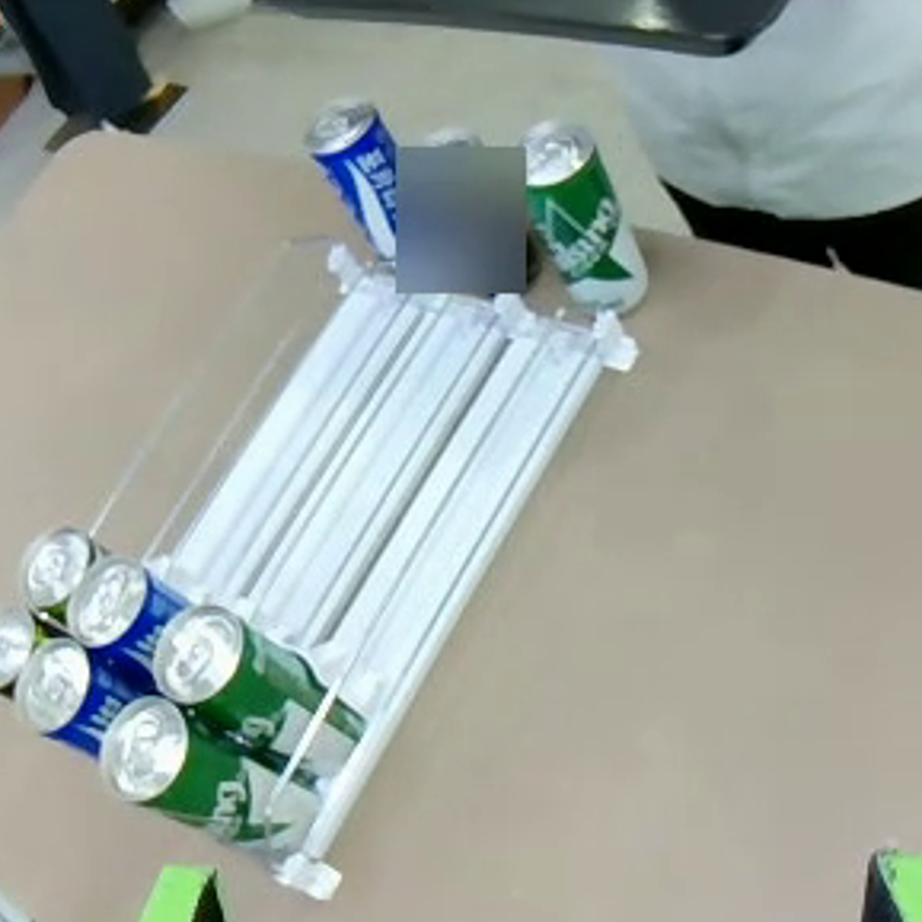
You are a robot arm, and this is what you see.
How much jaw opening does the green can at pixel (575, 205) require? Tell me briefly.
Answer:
The real-world width of the green can at pixel (575, 205) is close to 4.9 cm.
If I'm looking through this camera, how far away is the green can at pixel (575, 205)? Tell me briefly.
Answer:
Looking through the camera, the green can at pixel (575, 205) is about 64.7 cm away.
